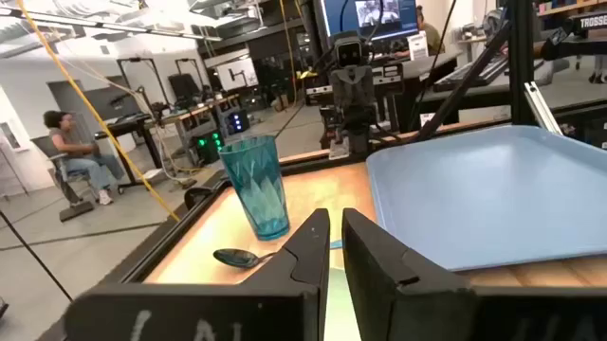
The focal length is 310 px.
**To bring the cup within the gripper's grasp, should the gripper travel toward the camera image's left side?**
yes

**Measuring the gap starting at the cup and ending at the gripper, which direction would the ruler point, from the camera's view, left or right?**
right

